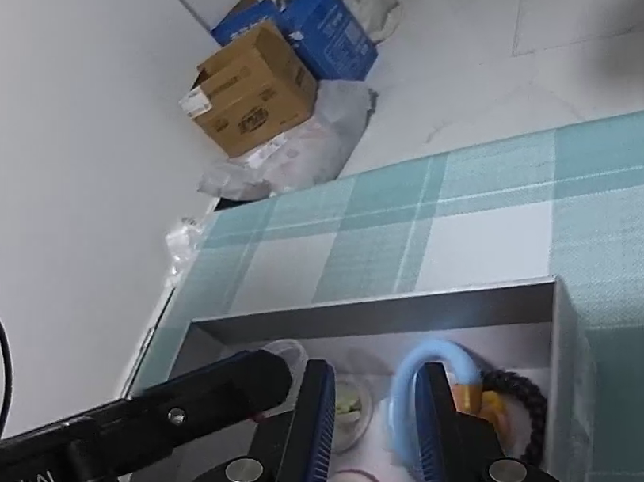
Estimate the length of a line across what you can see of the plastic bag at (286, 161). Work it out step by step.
True span ~ 43.9 cm
Edge pixels: (236, 200), (374, 94)
Span in pixels = sqrt((374 - 236)**2 + (200 - 94)**2) = 174 px
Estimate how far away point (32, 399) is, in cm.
79.7
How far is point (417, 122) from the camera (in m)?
1.098
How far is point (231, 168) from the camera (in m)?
1.137
